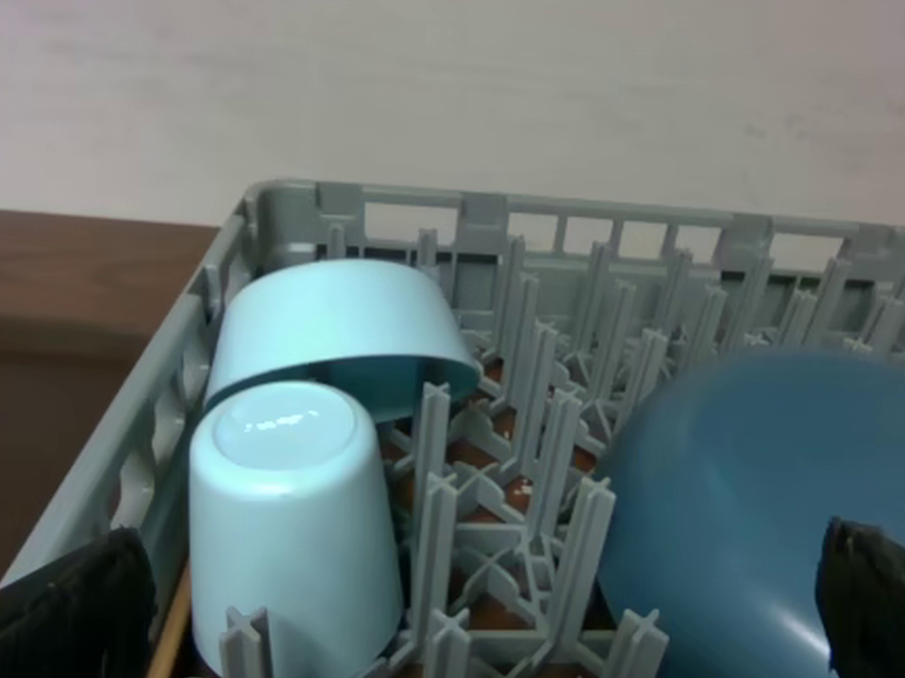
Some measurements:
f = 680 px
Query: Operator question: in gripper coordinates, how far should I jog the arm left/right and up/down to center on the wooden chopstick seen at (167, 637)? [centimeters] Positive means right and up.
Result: [-10.6, -12.2]
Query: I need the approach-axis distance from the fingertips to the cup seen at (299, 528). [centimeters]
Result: 8.3
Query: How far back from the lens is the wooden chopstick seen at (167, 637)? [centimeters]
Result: 23.5
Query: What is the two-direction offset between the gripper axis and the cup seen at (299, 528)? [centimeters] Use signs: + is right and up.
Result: [-5.0, -6.1]
